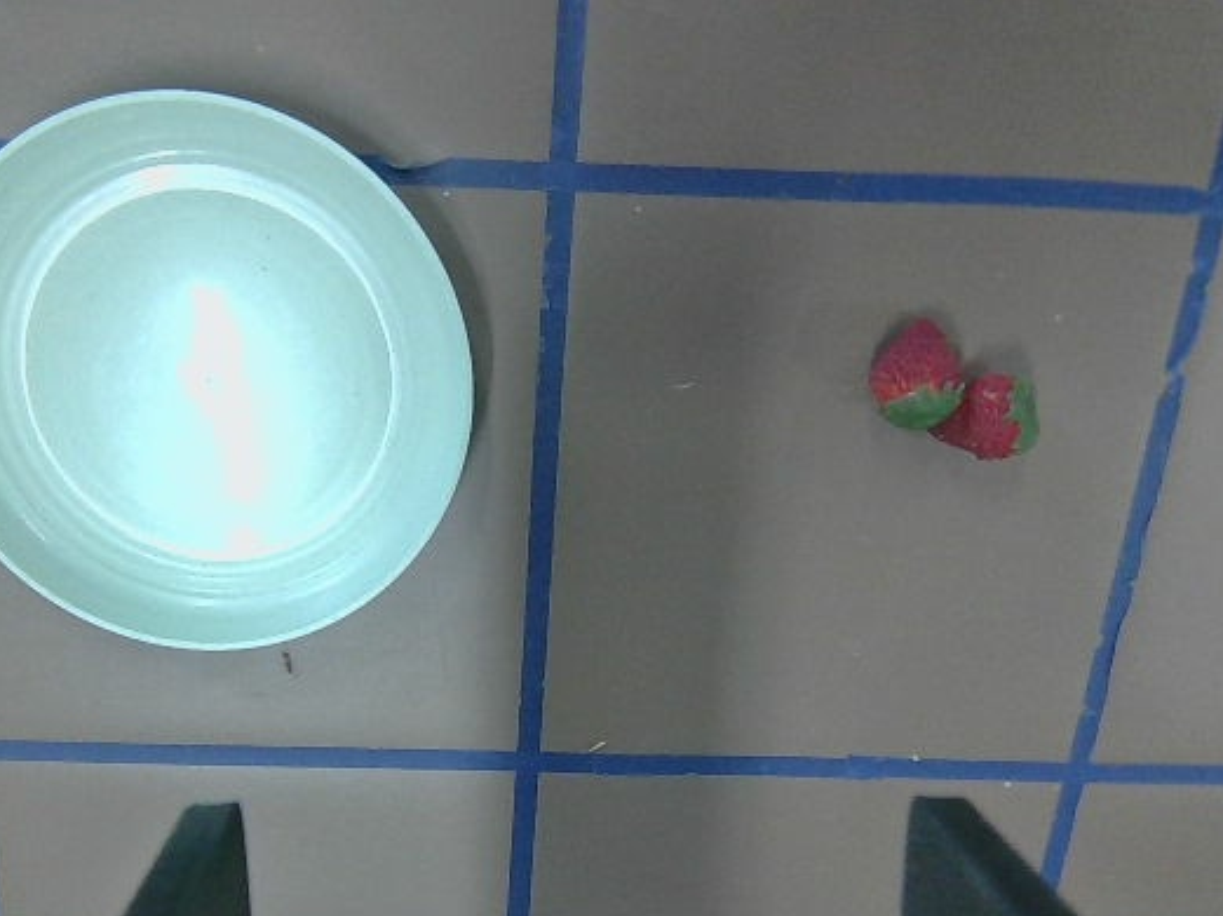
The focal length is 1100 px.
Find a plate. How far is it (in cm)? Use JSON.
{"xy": [191, 353], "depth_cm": 40.1}
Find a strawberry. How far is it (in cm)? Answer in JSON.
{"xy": [916, 384], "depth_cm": 38.8}
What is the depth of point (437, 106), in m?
0.380
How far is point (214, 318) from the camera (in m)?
0.397
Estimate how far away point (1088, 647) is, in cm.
45.7
